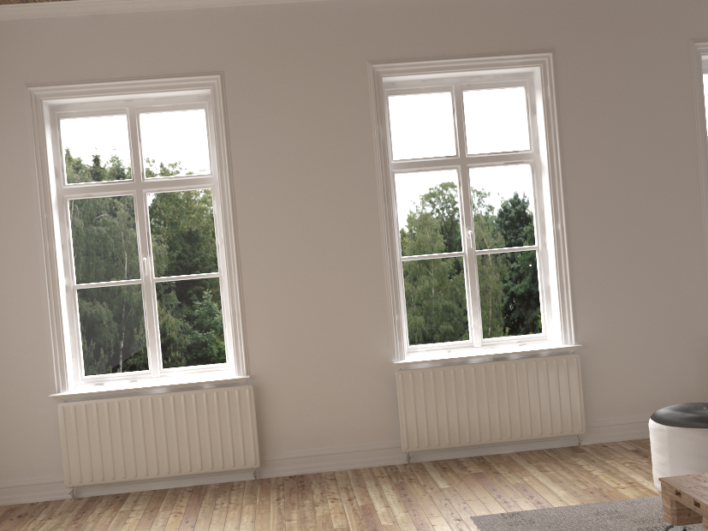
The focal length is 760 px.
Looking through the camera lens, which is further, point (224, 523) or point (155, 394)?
point (155, 394)

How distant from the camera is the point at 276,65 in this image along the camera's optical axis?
4865 mm

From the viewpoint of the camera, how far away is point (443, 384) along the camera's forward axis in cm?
490

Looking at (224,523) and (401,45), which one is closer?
(224,523)

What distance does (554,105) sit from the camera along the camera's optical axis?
5.06 meters

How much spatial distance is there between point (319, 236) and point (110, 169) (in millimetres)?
1453

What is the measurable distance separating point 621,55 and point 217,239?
2945mm

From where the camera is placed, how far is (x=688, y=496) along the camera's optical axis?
10.1 feet

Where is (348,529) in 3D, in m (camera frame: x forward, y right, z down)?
(3.81, -0.03, 1.33)

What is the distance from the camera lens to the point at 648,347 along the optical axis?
513 centimetres

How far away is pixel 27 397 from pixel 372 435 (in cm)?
220

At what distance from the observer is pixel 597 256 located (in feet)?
16.7

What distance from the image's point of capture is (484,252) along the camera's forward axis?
5.20 metres

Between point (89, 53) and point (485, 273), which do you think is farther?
point (485, 273)

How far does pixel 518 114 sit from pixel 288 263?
1884mm

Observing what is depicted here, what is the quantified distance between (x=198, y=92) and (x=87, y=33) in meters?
0.76

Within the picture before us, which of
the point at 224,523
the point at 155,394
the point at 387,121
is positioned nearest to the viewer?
the point at 224,523

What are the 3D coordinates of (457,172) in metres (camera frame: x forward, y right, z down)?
(5.19, 0.70, -0.63)

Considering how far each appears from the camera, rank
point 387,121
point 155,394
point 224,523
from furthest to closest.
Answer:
1. point 387,121
2. point 155,394
3. point 224,523

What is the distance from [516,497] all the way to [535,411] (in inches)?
37.5

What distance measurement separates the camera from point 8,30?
4692 millimetres

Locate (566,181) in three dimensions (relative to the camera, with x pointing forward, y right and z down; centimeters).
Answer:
(506, 140, -56)

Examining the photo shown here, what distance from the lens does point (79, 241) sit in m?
4.94
